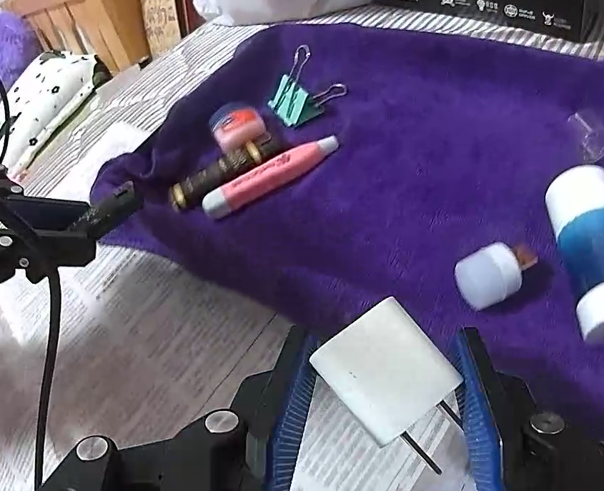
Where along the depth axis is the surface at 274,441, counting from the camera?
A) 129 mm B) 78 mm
B)

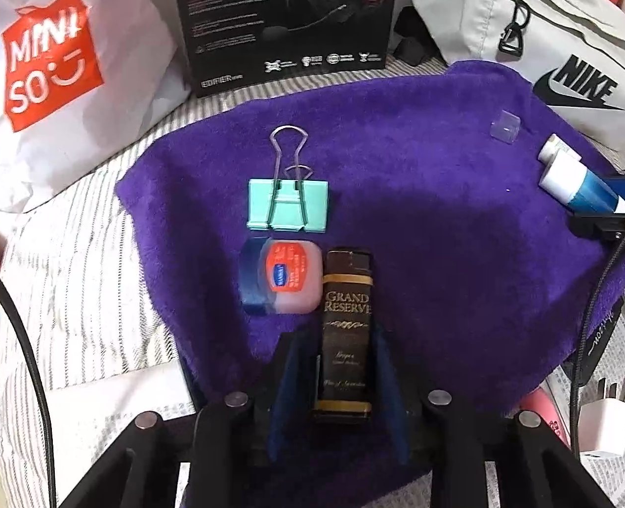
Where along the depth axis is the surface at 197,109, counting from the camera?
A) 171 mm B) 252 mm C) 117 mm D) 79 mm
B)

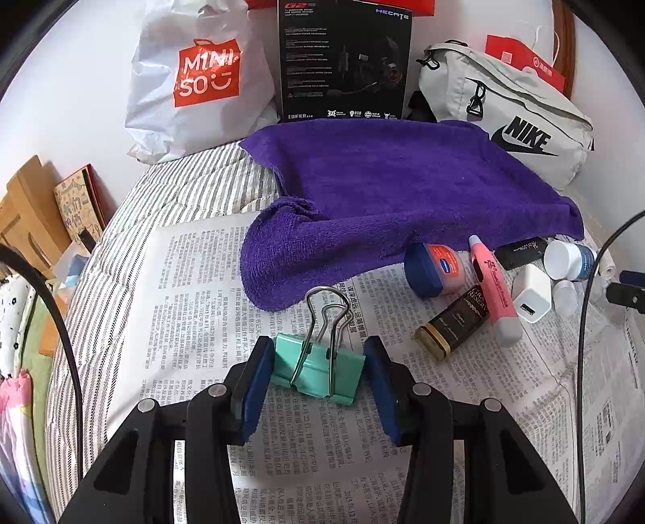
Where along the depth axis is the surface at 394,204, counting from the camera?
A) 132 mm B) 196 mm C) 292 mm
B)

